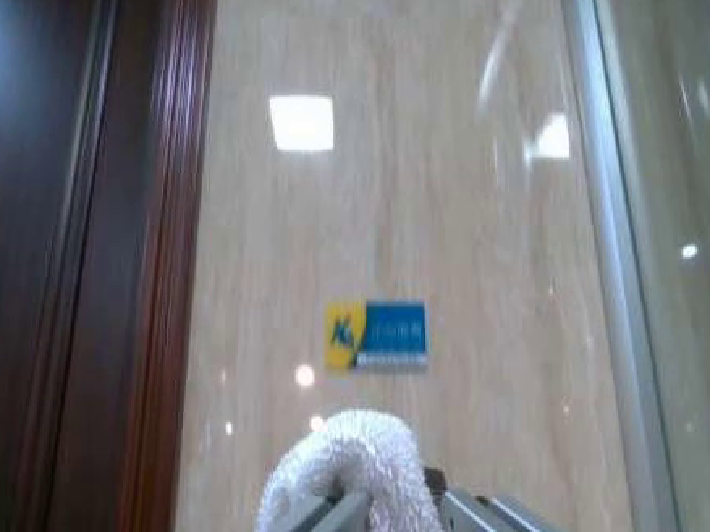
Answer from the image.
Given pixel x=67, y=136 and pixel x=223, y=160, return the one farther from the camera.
pixel x=67, y=136

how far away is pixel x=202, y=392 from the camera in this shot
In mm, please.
592 millimetres

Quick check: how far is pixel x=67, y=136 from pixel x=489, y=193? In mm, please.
615 millimetres

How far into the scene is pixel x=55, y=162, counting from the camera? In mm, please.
786 millimetres

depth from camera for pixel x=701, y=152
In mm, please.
667 millimetres

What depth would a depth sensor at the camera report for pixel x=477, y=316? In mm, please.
623 millimetres

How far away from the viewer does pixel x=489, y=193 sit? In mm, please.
678 millimetres

